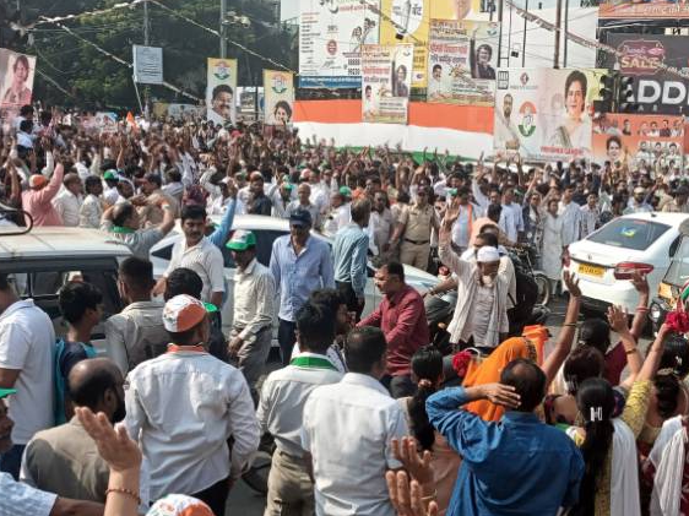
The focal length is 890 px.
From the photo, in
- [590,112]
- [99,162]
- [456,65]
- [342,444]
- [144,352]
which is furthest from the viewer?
[456,65]

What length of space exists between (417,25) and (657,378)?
161ft

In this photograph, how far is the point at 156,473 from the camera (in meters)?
4.39

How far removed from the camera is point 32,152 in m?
16.6

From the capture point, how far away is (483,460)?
11.6 ft

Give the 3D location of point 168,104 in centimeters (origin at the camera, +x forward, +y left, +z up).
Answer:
(5826, 1087, 950)

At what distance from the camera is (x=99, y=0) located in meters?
66.0

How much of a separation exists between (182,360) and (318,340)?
74cm

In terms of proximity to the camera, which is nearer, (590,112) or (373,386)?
(373,386)

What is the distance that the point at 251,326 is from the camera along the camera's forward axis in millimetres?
7287

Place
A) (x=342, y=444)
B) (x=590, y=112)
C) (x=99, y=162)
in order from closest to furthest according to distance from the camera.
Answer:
(x=342, y=444), (x=99, y=162), (x=590, y=112)

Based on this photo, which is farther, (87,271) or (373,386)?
(87,271)

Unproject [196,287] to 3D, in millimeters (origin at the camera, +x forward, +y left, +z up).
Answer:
(5610, 897, -186)

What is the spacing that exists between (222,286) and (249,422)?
3.04 metres

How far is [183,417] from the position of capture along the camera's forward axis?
172 inches

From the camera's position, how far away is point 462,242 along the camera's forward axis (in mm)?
12124

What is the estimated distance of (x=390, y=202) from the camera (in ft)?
49.3

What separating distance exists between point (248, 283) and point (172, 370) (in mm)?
3077

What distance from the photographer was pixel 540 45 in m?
42.8

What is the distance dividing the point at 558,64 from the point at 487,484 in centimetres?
3293

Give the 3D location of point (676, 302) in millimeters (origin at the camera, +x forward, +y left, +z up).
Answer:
(8631, -3306, -432)

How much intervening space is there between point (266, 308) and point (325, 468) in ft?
10.8

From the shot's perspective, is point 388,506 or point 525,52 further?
point 525,52
